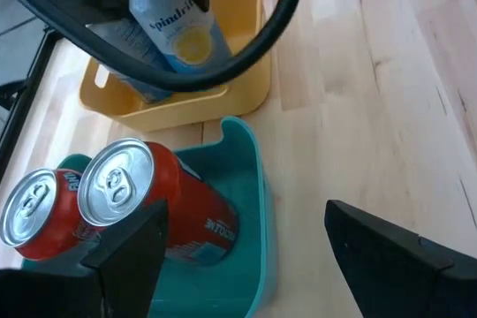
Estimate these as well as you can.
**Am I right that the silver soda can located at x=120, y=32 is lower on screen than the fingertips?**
no

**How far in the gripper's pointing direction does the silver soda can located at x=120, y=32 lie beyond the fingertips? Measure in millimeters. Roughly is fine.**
approximately 201 mm

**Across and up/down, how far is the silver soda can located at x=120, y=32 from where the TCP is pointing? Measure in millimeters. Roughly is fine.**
left by 108 mm; up by 80 mm

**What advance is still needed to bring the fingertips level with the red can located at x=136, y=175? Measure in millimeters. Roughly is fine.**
approximately 50 mm

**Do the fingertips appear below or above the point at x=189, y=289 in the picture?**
above

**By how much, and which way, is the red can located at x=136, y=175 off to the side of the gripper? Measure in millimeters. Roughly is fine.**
left by 58 mm

